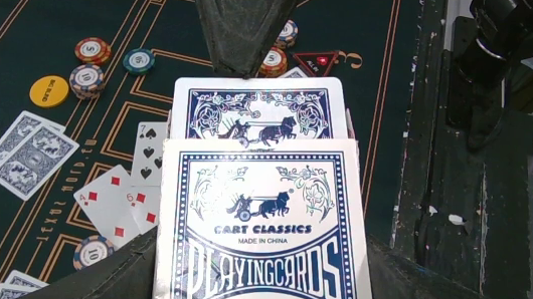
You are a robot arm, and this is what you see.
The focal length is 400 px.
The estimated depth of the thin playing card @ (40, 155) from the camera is 18.3 in.
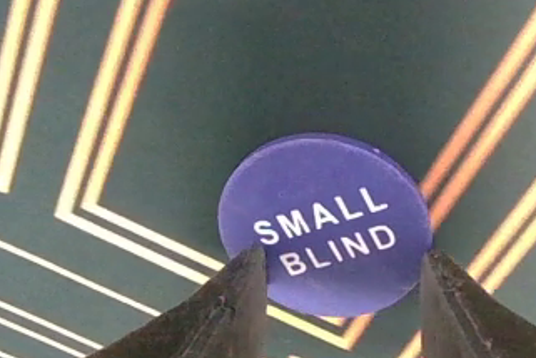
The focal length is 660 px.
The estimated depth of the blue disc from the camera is 5.6 in.
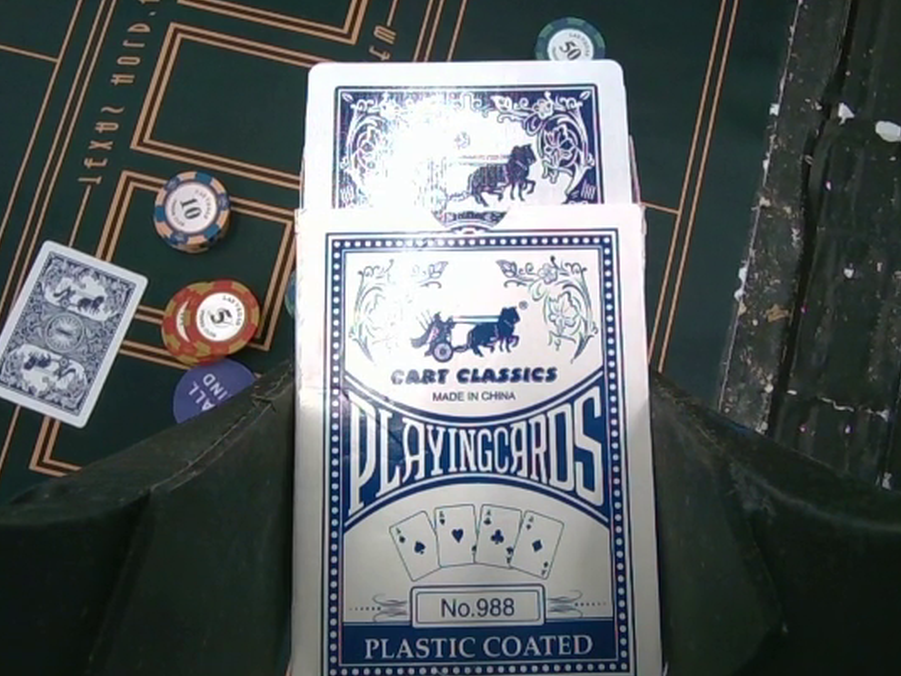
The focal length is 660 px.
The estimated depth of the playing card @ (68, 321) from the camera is 14.2 in.
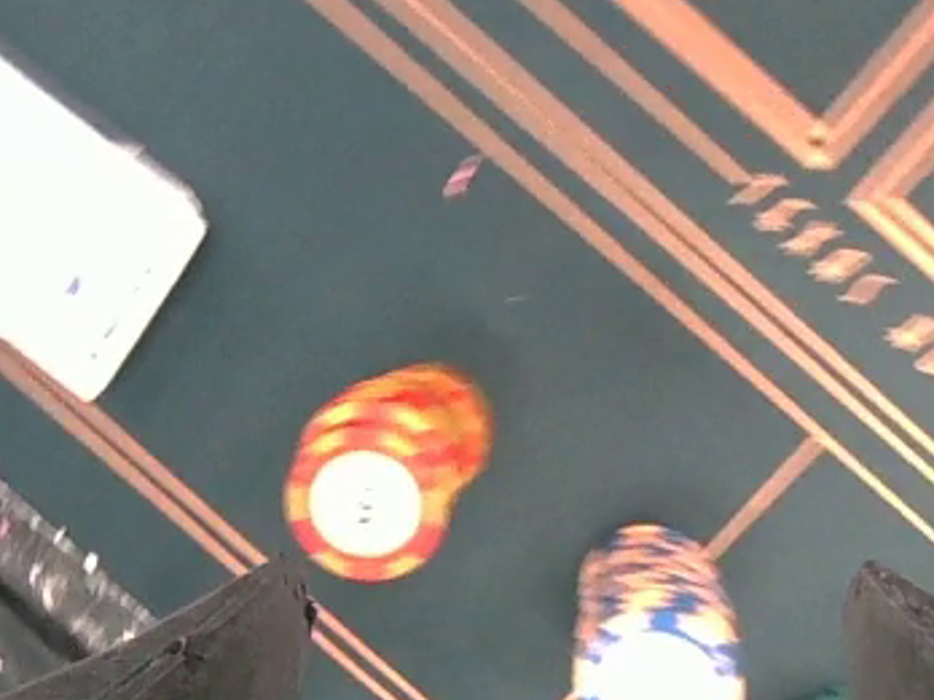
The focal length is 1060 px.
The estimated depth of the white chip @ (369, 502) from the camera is 10.4 in.
